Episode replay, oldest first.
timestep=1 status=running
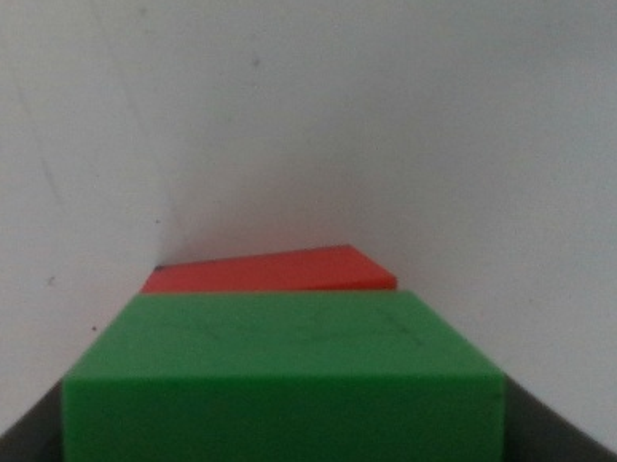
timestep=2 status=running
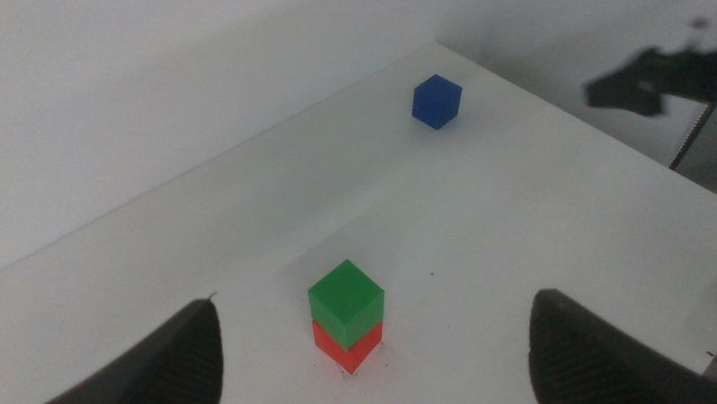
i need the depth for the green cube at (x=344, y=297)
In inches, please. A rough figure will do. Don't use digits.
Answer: eighteen inches
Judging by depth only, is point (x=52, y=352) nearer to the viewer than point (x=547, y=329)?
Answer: no
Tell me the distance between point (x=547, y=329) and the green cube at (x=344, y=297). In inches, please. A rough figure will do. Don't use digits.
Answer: fourteen inches
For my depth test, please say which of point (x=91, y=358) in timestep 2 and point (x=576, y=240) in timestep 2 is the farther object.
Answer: point (x=576, y=240) in timestep 2
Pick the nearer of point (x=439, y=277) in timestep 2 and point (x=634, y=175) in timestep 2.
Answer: point (x=439, y=277) in timestep 2
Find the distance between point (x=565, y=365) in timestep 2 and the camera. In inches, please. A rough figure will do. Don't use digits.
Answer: four inches
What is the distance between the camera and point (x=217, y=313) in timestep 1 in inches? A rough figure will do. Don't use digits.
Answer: five inches
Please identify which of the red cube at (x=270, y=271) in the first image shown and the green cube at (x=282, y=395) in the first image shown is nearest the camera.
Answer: the green cube
